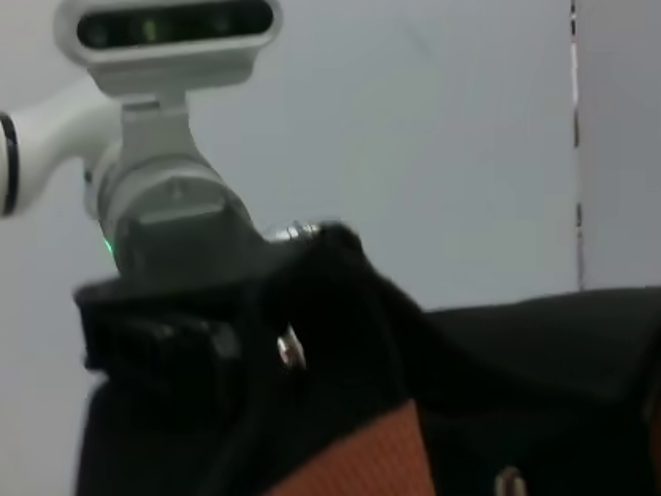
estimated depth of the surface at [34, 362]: 0.847 metres
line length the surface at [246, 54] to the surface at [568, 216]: 0.651 metres
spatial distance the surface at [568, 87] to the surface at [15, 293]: 0.565 metres
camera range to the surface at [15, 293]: 0.840 metres
